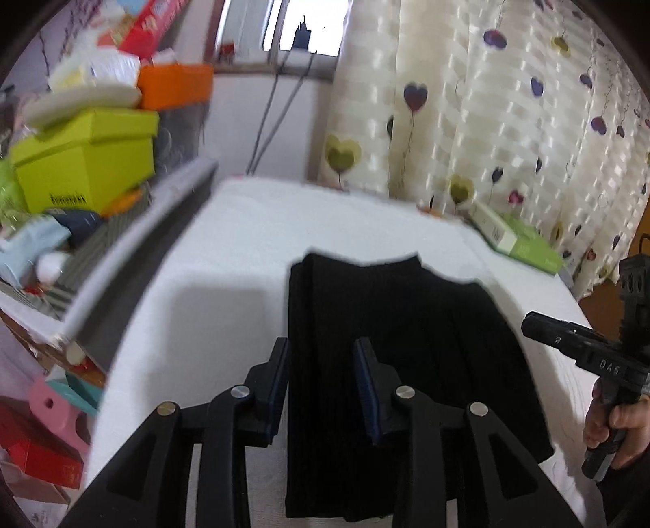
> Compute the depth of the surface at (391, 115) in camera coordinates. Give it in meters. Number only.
0.336
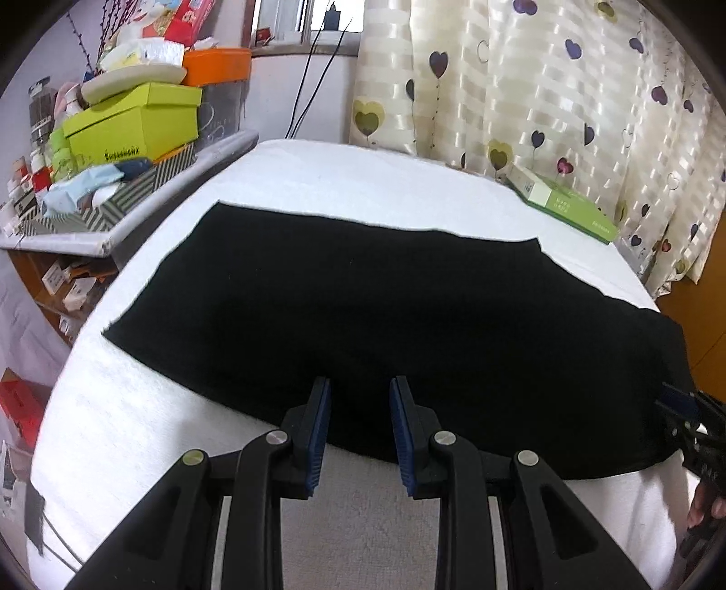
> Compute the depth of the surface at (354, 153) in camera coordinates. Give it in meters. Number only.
0.401
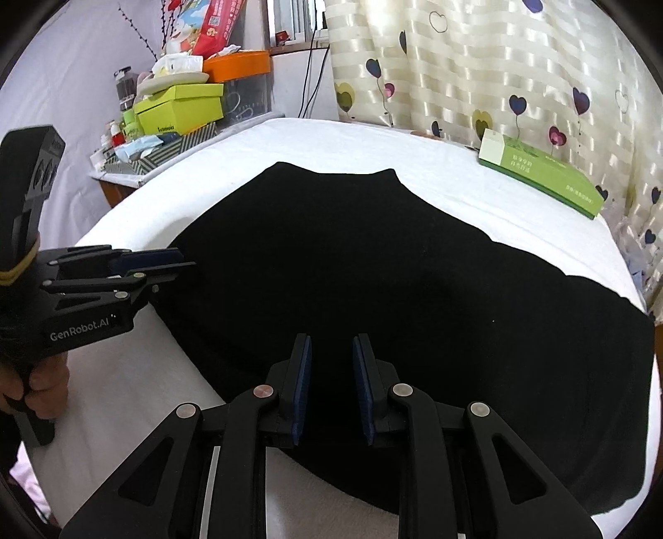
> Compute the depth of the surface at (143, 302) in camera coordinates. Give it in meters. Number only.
0.110
